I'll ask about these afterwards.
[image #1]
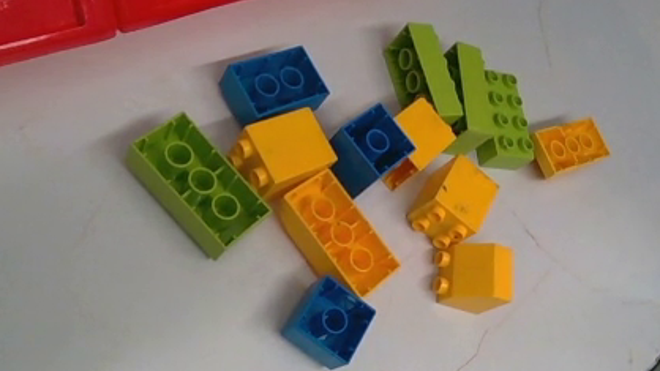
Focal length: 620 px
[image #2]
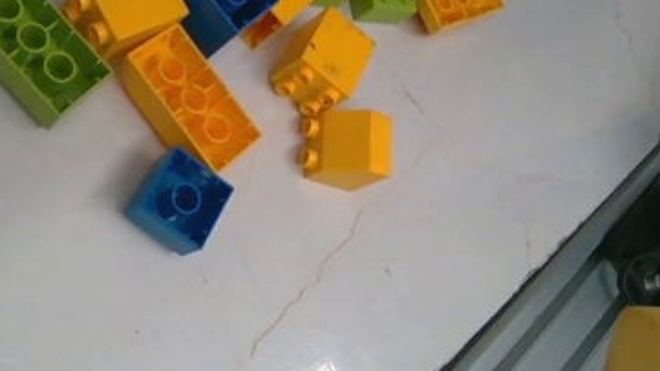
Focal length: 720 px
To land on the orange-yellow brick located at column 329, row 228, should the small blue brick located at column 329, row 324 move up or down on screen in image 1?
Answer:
Up
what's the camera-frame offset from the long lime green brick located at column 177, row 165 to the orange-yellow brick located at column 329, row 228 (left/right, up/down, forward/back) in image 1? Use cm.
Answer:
Right 7.1 centimetres, down 3.0 centimetres, forward 1.9 centimetres
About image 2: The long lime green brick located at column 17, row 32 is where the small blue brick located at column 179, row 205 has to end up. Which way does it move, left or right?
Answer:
Left
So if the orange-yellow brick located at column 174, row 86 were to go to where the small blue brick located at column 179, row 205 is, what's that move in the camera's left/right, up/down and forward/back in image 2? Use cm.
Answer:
Right 0.3 centimetres, down 4.9 centimetres, back 1.4 centimetres
